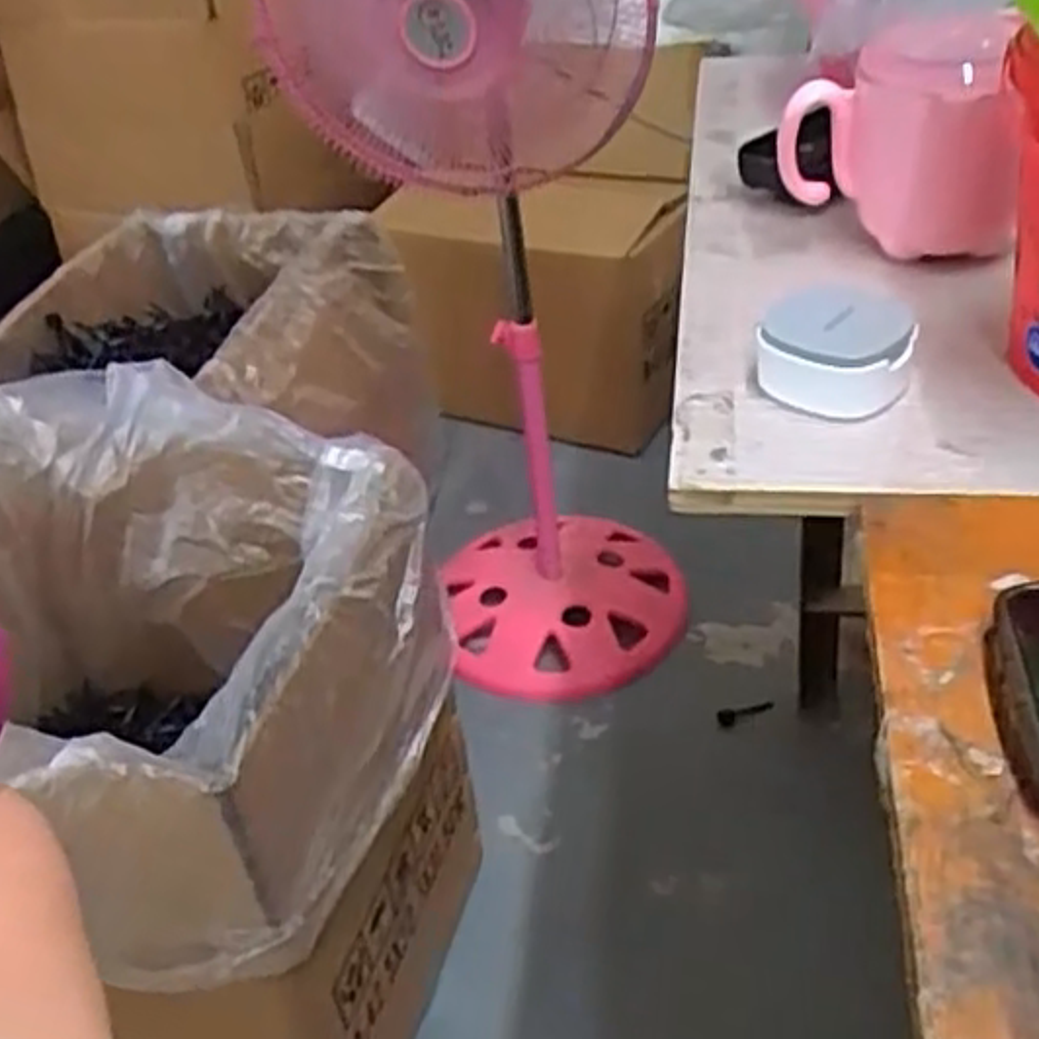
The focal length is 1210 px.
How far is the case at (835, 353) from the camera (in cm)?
46.6
